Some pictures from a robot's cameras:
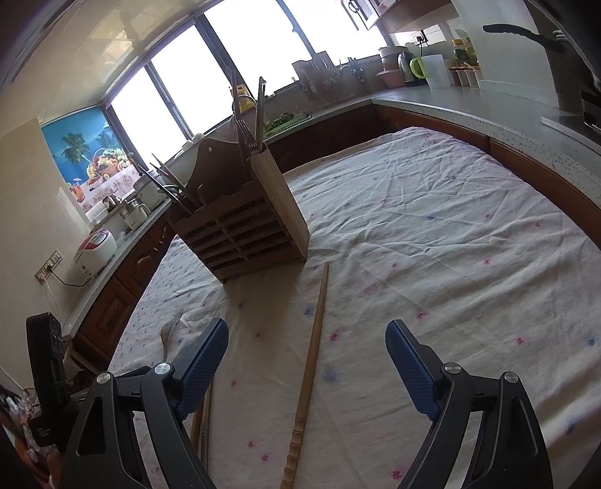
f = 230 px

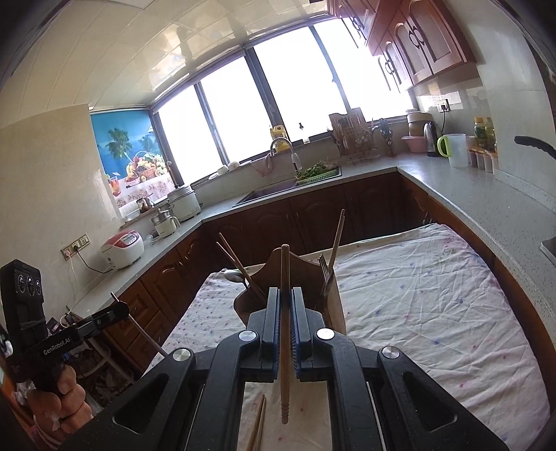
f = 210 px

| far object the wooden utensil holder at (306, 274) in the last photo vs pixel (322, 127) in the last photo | pixel (322, 127) in the last photo |
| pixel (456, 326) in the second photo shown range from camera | 0.241 m |
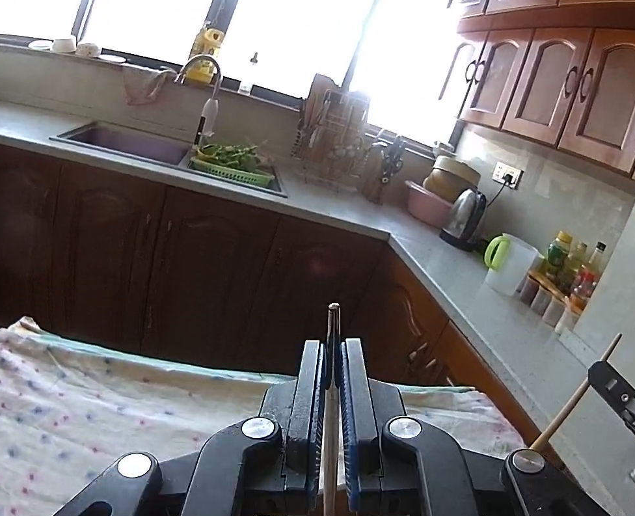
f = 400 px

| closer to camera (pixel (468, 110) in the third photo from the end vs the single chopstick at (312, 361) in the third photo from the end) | the single chopstick at (312, 361) in the third photo from the end |
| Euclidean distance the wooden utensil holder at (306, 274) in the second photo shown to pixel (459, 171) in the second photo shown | 0.908 m |
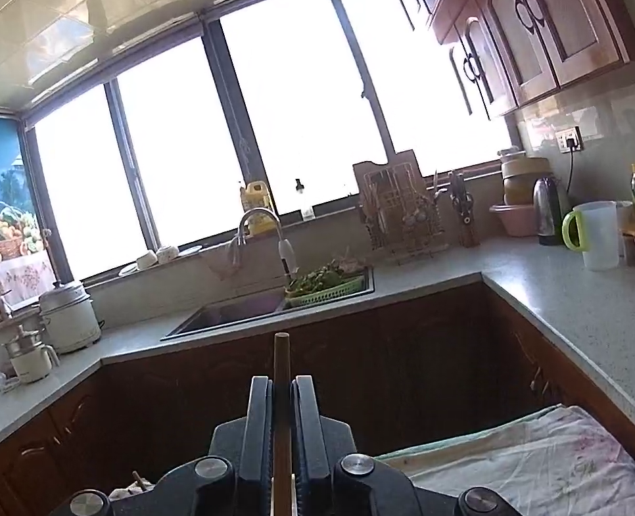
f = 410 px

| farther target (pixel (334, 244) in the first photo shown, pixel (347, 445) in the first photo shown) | pixel (334, 244) in the first photo shown |
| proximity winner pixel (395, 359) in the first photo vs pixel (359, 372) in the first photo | pixel (395, 359) in the first photo |
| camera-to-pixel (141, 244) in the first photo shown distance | 1.085 m |
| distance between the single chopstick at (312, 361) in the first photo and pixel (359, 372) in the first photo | 0.042 m |
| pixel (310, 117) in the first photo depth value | 1.150 m |
